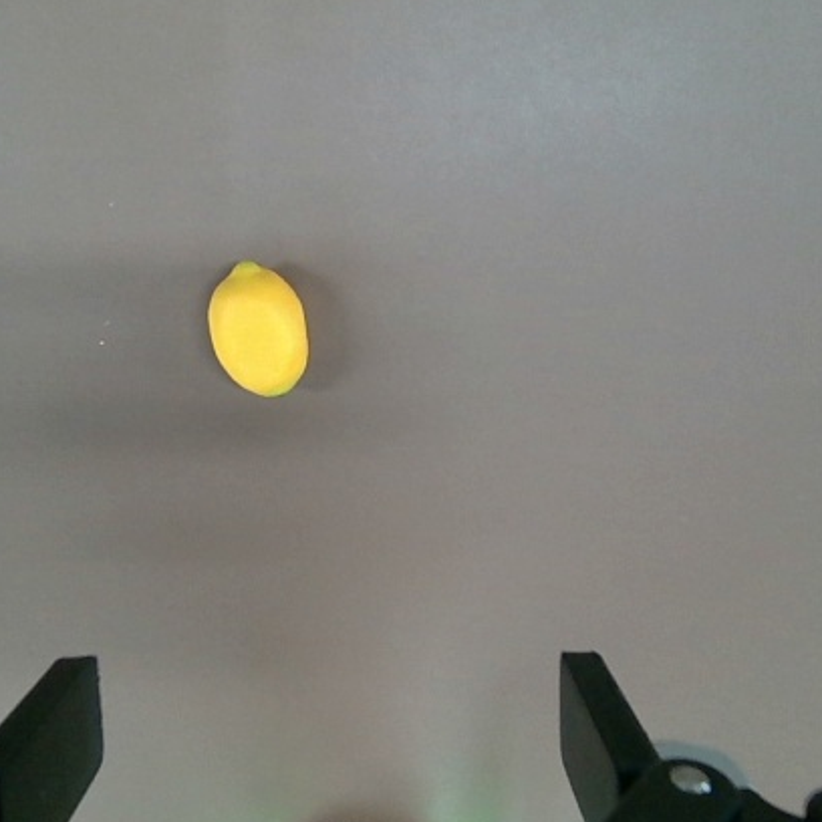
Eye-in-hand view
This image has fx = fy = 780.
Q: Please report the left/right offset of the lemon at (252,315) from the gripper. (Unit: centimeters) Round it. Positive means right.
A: -7
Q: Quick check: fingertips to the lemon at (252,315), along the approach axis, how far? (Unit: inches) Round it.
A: 13
